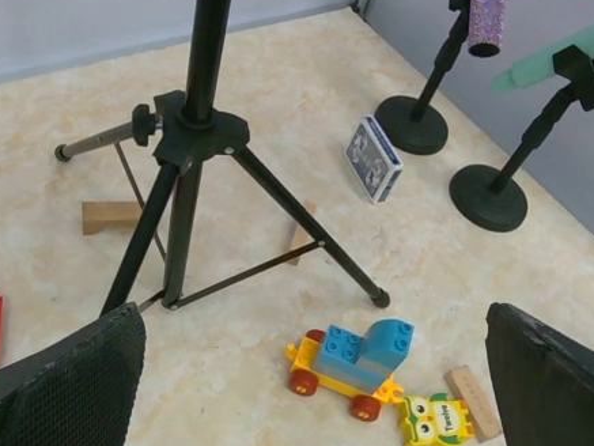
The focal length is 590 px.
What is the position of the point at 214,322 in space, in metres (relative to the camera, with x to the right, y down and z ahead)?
(-0.082, 0.100, 0.584)

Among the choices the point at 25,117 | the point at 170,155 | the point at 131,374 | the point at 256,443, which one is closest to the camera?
the point at 131,374

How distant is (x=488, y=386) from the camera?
0.609m

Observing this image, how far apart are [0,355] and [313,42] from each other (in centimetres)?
64.3

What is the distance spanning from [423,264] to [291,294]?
0.174 meters

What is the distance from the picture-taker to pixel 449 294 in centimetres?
67.8

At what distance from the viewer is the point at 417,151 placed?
0.818 m

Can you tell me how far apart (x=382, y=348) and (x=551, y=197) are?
1.570ft

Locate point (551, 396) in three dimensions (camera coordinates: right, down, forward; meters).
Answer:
(0.047, 0.032, 0.105)

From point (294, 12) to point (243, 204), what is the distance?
0.445 meters

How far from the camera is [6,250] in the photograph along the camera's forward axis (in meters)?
0.580

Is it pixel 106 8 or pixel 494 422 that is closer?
pixel 494 422

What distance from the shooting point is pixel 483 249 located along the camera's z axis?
736 mm

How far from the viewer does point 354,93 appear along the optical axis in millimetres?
875

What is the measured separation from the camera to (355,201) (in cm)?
73.3

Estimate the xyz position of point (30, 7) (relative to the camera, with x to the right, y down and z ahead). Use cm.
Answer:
(-31.6, -25.6, 71.2)

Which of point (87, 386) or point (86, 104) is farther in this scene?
point (86, 104)

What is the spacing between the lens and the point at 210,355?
1.844 feet

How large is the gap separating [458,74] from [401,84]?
101 millimetres

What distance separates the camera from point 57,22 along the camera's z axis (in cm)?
74.6

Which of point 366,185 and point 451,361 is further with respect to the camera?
point 366,185

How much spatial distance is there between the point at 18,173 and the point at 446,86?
25.72 inches

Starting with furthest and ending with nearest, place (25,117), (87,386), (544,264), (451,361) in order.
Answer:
(544,264), (25,117), (451,361), (87,386)
